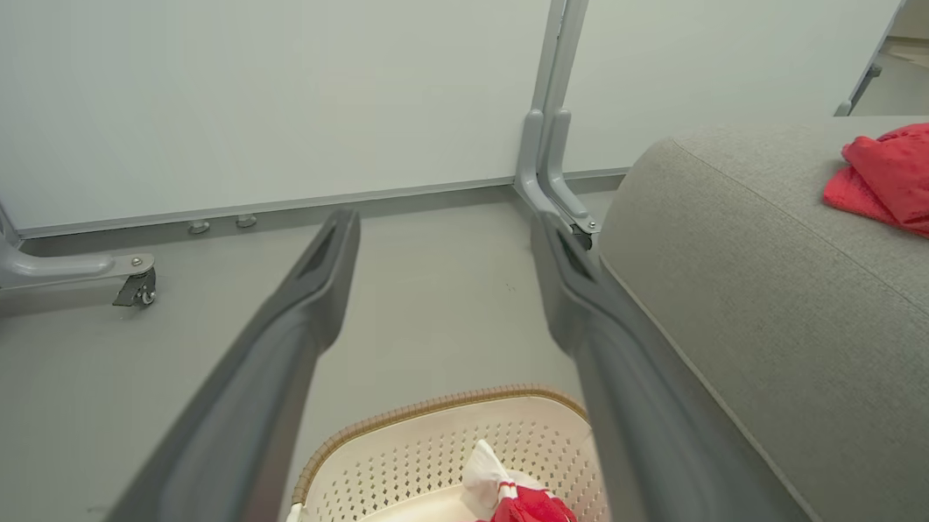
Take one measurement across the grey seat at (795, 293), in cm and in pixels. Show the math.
Real size ≈ 43.2 cm
Edge pixels: (793, 126), (799, 500)
Apparent size = √((799 − 793)² + (500 − 126)²) = 374 px
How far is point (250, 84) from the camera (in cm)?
68.4
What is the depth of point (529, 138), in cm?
89.4
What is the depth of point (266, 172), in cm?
77.3
